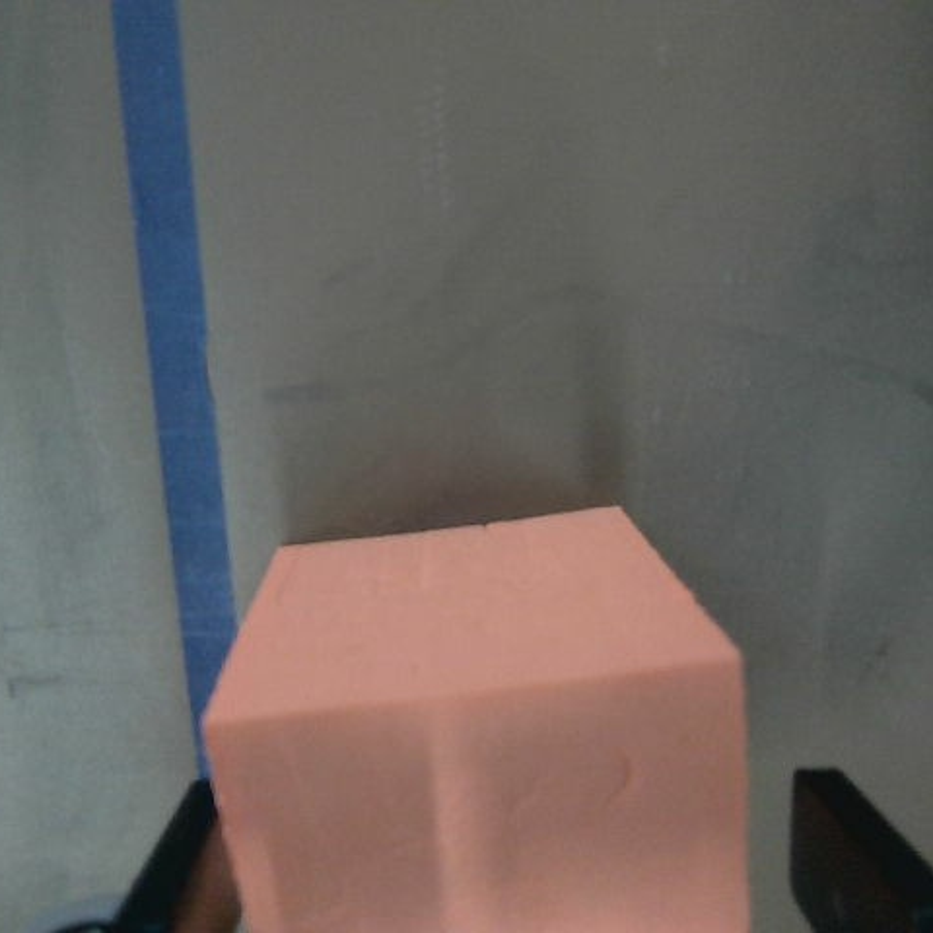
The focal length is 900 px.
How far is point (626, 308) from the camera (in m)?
0.15
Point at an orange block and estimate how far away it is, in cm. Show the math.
Location: (475, 729)
Edge pixels: (205, 727), (743, 719)
Apparent span = sqrt((743 - 205)^2 + (727 - 719)^2) = 538 px
True span: about 6.0 cm
Distance = focal length * true span / apparent span = 900 * 6.0 / 538 = 10.0 cm
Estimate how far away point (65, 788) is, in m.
0.17
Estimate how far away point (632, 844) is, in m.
0.10
